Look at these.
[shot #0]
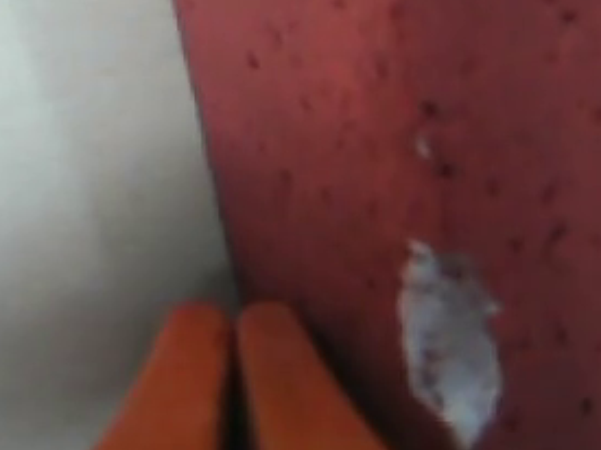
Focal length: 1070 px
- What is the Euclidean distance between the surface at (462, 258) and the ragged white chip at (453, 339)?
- Approximately 8 mm.
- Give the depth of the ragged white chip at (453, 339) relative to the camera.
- Approximately 93 mm.
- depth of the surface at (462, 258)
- Approximately 89 mm.
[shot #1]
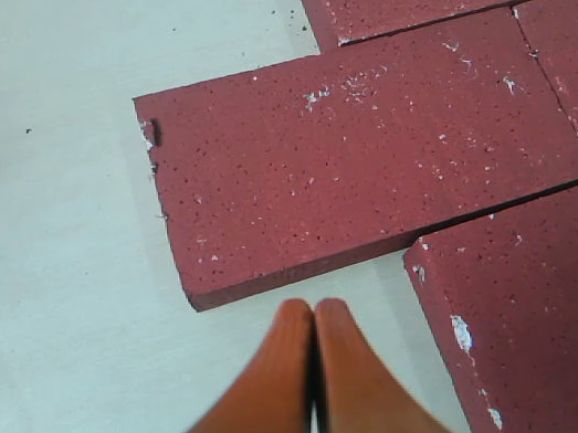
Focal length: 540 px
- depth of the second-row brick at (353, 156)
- Approximately 299 mm.
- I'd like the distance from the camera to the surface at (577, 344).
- Approximately 271 mm.
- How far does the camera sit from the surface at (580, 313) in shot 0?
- Approximately 96 mm.
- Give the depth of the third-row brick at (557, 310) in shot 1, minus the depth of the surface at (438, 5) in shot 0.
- 195 mm.
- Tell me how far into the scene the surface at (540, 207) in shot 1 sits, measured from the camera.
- Approximately 292 mm.
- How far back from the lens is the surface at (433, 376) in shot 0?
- Approximately 95 mm.
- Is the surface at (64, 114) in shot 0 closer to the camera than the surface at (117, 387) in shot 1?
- Yes.
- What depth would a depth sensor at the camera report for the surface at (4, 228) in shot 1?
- Approximately 333 mm.
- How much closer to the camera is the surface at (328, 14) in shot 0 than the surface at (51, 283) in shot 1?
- 238 mm.
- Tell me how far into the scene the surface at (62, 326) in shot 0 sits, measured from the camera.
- Approximately 127 mm.
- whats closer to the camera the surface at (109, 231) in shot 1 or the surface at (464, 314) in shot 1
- The surface at (464, 314) in shot 1.
